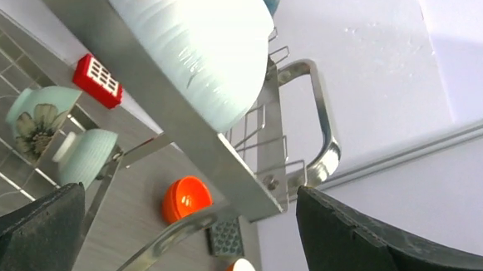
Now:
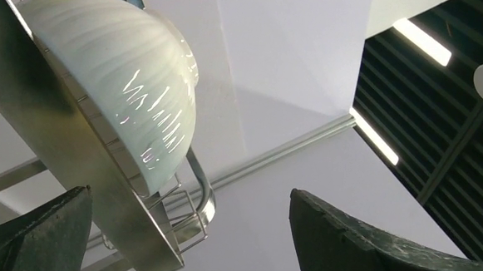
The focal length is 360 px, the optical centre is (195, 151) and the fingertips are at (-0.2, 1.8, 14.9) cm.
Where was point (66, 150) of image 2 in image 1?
[148, 87]
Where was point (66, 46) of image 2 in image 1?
out of view
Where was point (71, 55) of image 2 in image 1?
[125, 5]
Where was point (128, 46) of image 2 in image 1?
out of view
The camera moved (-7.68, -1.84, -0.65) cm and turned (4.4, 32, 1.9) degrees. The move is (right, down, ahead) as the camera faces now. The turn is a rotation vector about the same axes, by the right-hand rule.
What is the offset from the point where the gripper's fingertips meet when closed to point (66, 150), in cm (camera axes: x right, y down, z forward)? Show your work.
Match in image 1: (148, 87)
Lens distortion: small
With the camera's turn undone = (148, 87) rotated by (-4.4, -32, -1.9) degrees = (-101, 108)
Disparity in x = -101 − 66 = -167 px
Pixels from centre = -101 − 195 = -296 px
Depth = (focal length × move right − pixels from centre × move ahead) ÷ disparity = (360 × (-7.68) − (-296) × (-0.65)) ÷ (-167) = (-2764.8 − 192.4) ÷ (-167) = -2957.2 ÷ (-167) = 17.7 cm
Right of the camera = (x − centre x) × depth ÷ focal length = (66 − 195) × 17.7 ÷ 360 = -6.3 cm
Down from the camera = (y − centre y) × depth ÷ focal length = (150 − 151) × 17.7 ÷ 360 = 0.0 cm
From the fingertips = (right, down, depth) − fingertips = (-6.3, 0.0, 17.7) − (-0.2, 1.8, 14.9) = (-6.1, -1.8, 2.8) cm
Would the fingertips close on that exact spot? no
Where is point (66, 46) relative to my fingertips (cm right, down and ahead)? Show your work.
Match in image 1: out of view, so can't triangulate
Depth ≈ 14.2 cm
Right of the camera = (x − centre x) × depth ÷ focal length = (66 − 195) × 14.2 ÷ 360 = -5.1 cm
Down from the camera = (y − centre y) × depth ÷ focal length = (46 − 151) × 14.2 ÷ 360 = -4.1 cm
From the fingertips = (right, down, depth) − fingertips = (-5.1, -4.1, 14.2) − (-0.2, 1.8, 14.9) = (-4.9, -5.9, -0.7) cm
Would the fingertips close on that exact spot? no
